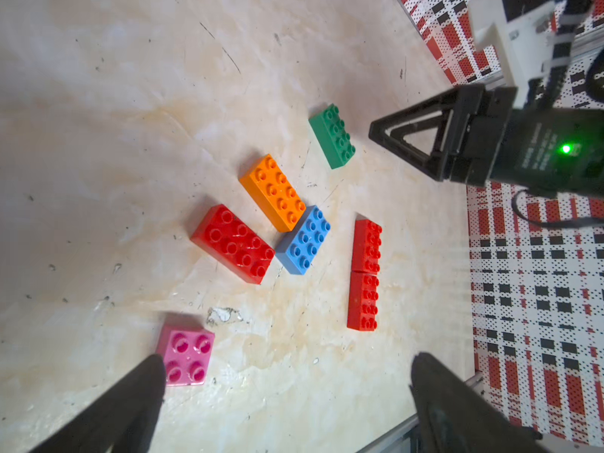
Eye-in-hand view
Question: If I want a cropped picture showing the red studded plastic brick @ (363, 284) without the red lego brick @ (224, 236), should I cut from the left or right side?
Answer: Left

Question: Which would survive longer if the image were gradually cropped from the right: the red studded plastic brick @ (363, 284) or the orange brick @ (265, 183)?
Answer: The orange brick

